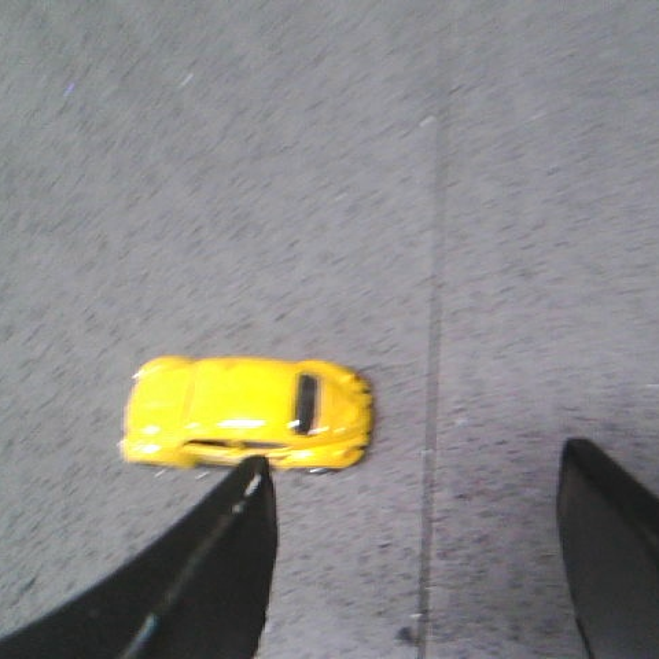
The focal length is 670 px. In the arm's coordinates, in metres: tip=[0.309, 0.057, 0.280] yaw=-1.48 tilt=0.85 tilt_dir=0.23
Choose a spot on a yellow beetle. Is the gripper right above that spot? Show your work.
Yellow beetle: pixel (217, 411)
Where the gripper would land: (497, 594)
Gap right in the image ≈ -0.103 m
Gap up in the image ≈ 0.067 m
Image right, in the arm's axes = (cos(yaw), sin(yaw)) = (cos(-1.48), sin(-1.48)) = (0.091, -0.996)
Image up, in the arm's axes = (-sin(yaw), cos(yaw)) = (0.996, 0.091)
Move = gap right × image right + gap up × image up = -0.103 × (0.091, -0.996) + 0.067 × (0.996, 0.091) = (0.057, 0.109) m
Goal = tip + move = (0.309, 0.057) + (0.057, 0.109) = (0.366, 0.166) m
Distance to move = √(0.057² + 0.109²) = 0.123 m
Lined up (within 0.02 m)? 0.123 ≥ 0.02, so no
